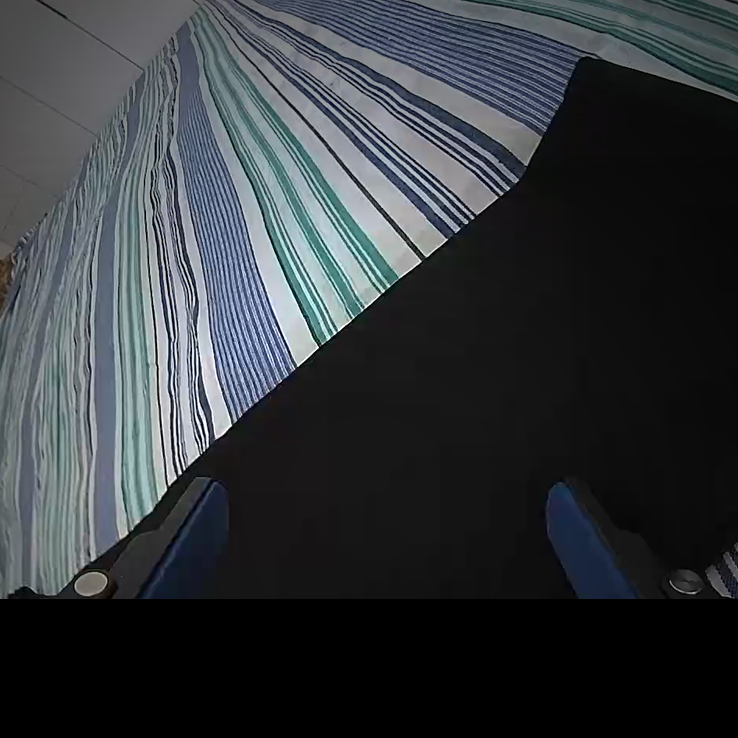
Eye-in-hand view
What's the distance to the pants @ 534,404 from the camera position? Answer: About 133 millimetres from the camera.
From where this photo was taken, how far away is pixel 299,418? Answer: The depth is 190 millimetres.
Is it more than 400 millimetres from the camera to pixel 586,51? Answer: nope
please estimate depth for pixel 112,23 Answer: 1621 millimetres from the camera.
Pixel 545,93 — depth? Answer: Looks like 193 millimetres.
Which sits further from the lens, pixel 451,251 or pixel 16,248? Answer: Probably pixel 16,248.
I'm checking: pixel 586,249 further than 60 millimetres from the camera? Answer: yep
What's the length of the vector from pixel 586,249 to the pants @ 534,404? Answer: That's roughly 54 millimetres.
